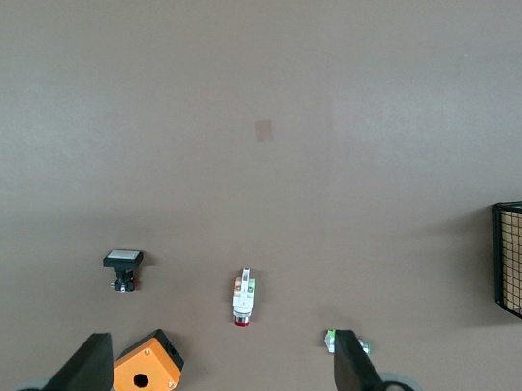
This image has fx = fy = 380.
1. Lining up with the orange box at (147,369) — what's the left/right and up/down move for the gripper?
13.3 cm to the left and 20.9 cm down to line up with the orange box.
2. How far must I push the gripper forward so the fingertips line up with the orange box?
Looks like 34.3 cm.
